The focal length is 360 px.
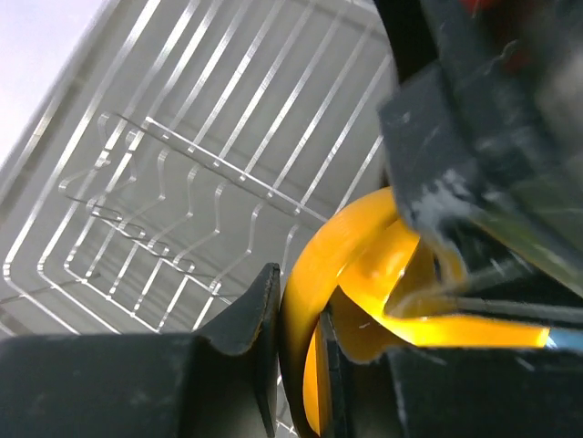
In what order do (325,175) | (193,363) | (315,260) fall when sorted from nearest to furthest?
(193,363) < (315,260) < (325,175)

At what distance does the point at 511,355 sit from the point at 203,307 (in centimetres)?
34.6

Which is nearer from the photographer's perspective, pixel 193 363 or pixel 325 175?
pixel 193 363

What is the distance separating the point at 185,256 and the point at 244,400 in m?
0.322

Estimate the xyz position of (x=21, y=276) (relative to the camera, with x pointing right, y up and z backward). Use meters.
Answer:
(-0.303, -0.063, -0.388)

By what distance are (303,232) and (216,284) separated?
0.330 feet

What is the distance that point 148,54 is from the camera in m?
0.371

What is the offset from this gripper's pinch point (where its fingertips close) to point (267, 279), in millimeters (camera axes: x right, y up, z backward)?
(-10, 0, 36)

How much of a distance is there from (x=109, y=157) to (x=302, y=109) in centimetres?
20.7

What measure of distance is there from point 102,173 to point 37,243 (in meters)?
0.110

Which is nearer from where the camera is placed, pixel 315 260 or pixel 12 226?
pixel 315 260

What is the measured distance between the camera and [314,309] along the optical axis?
3.73 inches

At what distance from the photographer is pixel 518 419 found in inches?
1.14

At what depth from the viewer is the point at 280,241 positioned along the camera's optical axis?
344 mm

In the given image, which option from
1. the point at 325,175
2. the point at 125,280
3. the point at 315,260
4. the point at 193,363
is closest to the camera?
the point at 193,363

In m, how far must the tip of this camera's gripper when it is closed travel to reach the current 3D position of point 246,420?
0.095

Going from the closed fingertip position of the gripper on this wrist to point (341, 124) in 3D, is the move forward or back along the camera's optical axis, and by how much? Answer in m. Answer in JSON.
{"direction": "forward", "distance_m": 0.192}

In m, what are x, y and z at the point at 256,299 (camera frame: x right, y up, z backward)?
(-0.011, -0.022, -0.096)

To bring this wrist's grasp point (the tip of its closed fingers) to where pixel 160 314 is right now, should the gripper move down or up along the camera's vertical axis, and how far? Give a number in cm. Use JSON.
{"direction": "down", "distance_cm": 7.7}

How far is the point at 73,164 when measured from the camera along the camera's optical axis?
377 mm

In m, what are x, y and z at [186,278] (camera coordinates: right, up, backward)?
(-0.109, -0.059, -0.354)

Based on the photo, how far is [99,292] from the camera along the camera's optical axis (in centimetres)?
37.0

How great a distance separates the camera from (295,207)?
13.52 inches

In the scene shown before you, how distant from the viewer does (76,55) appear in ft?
1.288

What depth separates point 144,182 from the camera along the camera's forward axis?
14.38 inches

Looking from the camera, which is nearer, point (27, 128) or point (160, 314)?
point (160, 314)

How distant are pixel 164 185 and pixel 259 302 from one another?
0.303 metres
